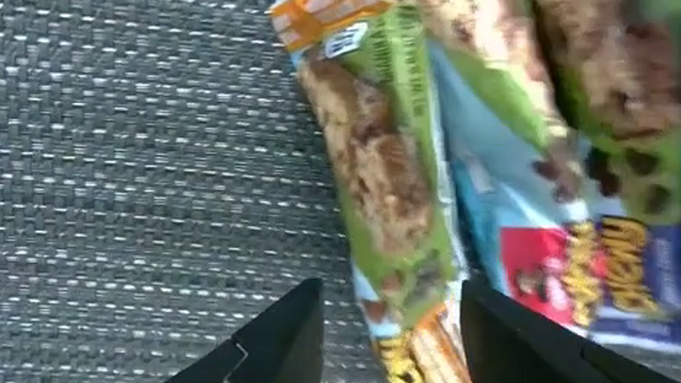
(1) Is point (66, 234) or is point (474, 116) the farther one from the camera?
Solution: point (66, 234)
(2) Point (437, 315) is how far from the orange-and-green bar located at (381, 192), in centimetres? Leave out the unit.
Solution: 3.8
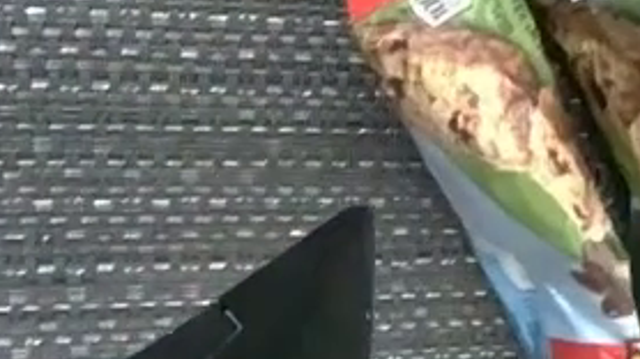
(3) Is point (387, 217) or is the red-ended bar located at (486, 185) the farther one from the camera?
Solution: point (387, 217)
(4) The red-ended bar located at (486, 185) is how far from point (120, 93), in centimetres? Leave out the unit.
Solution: 7.0
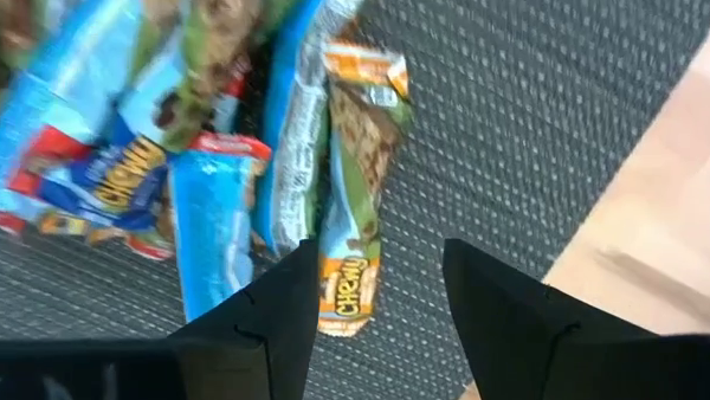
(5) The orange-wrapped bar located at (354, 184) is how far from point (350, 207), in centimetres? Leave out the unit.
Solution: 1.0
